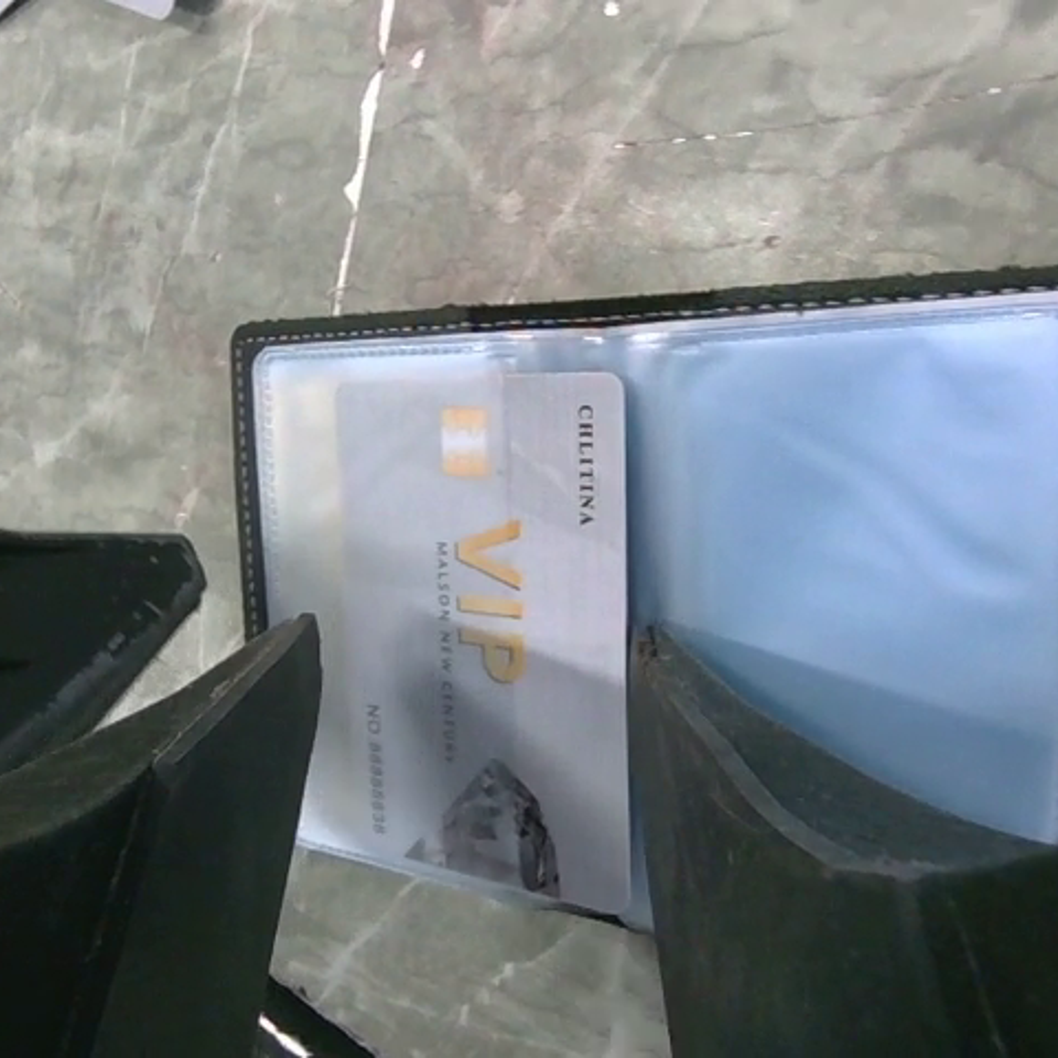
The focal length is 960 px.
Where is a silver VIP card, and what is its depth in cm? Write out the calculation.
Pixel: (477, 673)
Edges: (466, 379), (472, 875)
Span in pixels = √((472 - 466)² + (875 - 379)²) = 496 px
Physical span ≈ 8.7 cm
Distance from the camera = focal length × physical span / span in pixels = 960 × 8.7 / 496 = 16.8 cm
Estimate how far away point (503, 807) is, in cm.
16.5
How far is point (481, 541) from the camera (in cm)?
15.9
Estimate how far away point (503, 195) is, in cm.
15.8
